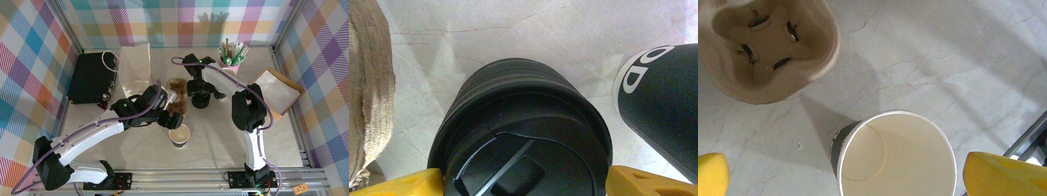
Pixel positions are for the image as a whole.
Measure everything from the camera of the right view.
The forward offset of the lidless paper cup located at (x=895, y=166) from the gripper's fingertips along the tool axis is 0.115 metres.
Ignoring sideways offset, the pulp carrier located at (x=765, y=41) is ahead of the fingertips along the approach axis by 0.161 metres.
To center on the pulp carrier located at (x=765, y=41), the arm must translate left.
